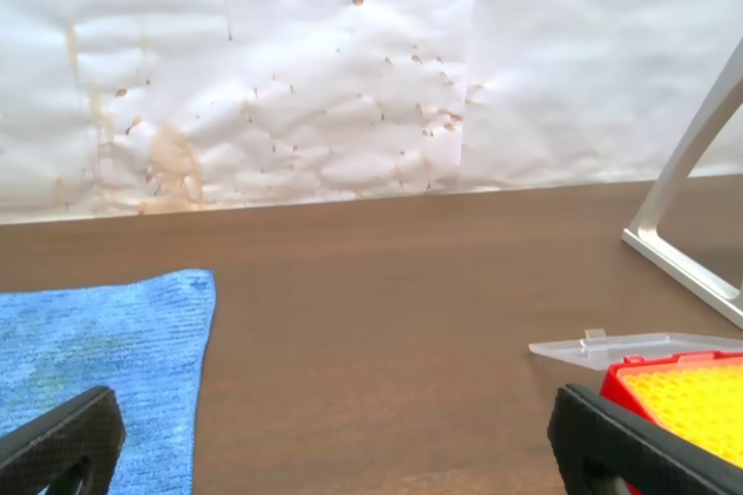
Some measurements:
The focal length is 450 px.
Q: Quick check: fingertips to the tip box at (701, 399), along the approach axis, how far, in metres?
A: roughly 0.121 m
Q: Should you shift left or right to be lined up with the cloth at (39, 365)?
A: left
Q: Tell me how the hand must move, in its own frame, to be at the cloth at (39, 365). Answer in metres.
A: left: 0.239 m, down: 0.163 m, forward: 0.186 m
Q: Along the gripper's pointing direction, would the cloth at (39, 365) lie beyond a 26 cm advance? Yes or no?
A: no
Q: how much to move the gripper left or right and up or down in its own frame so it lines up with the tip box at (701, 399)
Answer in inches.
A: right: 7.7 in, down: 4.2 in
